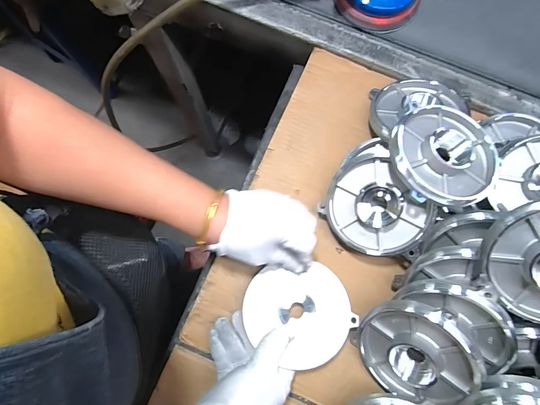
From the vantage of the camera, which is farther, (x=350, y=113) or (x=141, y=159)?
(x=350, y=113)

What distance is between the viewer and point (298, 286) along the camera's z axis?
36.0 centimetres

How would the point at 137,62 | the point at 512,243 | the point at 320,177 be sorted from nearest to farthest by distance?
1. the point at 512,243
2. the point at 320,177
3. the point at 137,62

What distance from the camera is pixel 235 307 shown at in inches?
14.54

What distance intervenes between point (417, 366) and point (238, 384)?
18.1 centimetres

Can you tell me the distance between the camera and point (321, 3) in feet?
1.489

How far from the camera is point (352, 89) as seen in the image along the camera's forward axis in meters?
0.428

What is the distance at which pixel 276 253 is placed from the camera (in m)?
0.333

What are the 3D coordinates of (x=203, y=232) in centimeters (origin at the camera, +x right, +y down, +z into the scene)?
(-6.4, 2.9, 31.4)

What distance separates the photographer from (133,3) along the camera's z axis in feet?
1.516

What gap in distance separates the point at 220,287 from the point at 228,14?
36.7cm

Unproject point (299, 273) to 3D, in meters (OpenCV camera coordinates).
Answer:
(0.032, 0.079, 0.361)

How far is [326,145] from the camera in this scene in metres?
0.409

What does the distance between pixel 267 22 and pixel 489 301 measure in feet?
1.356

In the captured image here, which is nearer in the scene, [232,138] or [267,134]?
[267,134]

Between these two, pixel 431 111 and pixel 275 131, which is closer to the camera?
pixel 431 111

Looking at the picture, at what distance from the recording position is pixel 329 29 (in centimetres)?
43.9

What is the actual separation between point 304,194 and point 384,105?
0.498 ft

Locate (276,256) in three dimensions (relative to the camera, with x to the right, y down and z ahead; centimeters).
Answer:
(0.7, 5.6, 33.7)

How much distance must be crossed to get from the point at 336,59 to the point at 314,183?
174mm

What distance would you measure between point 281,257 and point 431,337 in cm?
16.0

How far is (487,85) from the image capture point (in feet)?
1.417

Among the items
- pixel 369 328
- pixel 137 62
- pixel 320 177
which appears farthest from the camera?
pixel 137 62
